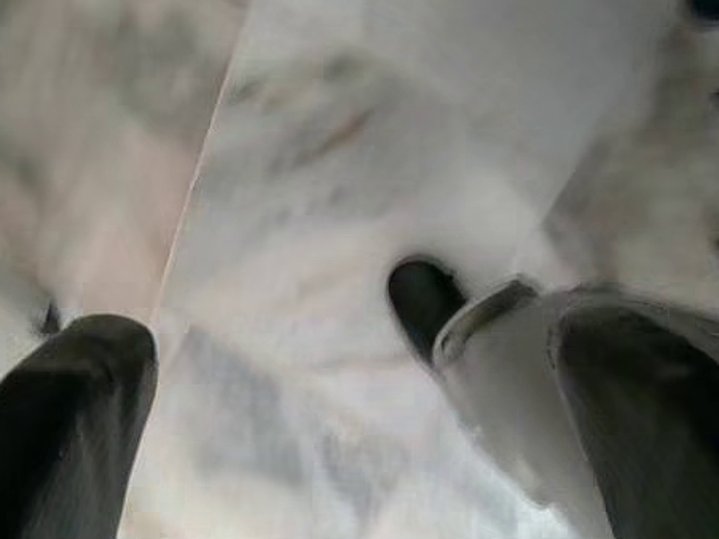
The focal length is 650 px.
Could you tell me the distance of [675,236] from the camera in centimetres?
62.0

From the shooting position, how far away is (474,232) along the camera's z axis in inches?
24.65

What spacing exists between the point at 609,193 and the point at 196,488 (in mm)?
495

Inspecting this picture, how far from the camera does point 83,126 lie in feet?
2.128

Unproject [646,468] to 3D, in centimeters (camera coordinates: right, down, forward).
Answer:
(3.4, 2.4, 7.8)

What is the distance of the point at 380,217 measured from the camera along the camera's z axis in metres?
0.630

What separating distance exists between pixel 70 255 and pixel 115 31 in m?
0.229

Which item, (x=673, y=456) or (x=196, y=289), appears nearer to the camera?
(x=673, y=456)

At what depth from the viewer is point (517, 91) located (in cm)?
62.1

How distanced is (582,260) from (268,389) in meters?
0.325

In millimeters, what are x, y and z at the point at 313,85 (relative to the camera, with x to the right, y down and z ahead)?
(-45, -175, 632)

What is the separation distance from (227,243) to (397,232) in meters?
0.167

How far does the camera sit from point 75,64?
25.53 inches

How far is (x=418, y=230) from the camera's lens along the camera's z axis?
2.062ft

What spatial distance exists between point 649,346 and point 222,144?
1.948ft

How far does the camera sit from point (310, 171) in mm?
634

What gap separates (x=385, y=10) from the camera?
0.627 m

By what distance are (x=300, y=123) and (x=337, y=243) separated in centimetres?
12.0

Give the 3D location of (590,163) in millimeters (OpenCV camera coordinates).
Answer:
(212, -96, 620)

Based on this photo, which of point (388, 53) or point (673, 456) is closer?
point (673, 456)
